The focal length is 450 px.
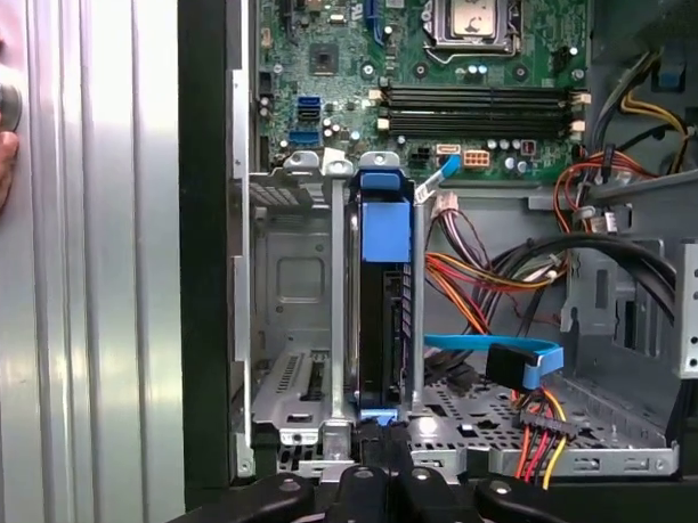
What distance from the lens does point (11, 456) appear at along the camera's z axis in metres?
0.352

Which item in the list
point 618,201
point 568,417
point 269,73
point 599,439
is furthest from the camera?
point 269,73

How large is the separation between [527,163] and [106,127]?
1.066 feet

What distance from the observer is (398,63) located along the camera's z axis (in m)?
0.337

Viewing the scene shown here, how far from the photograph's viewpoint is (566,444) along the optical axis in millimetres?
197

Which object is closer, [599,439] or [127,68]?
[599,439]

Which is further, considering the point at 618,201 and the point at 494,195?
the point at 494,195

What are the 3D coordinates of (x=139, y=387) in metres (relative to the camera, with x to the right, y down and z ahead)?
(-0.168, 0.102, 0.357)

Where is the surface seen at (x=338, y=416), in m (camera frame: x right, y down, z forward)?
(-0.005, 0.071, 0.204)

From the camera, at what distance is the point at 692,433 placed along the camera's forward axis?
19.5cm

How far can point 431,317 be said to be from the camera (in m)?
0.361

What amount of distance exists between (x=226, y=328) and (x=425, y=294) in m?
0.209

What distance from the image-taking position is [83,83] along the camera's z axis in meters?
0.349

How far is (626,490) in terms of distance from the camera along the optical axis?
19.0 centimetres

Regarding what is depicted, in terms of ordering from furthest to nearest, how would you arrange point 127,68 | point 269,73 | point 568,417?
1. point 127,68
2. point 269,73
3. point 568,417

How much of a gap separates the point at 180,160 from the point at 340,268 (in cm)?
8.0

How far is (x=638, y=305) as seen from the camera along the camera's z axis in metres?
0.344

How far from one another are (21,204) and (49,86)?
0.311 feet

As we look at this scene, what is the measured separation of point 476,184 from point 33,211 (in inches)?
13.63

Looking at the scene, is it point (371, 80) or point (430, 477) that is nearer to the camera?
point (430, 477)

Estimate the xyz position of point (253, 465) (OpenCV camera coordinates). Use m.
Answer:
(-0.041, 0.088, 0.190)

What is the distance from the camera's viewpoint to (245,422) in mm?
190

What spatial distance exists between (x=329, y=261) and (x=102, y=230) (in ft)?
0.592
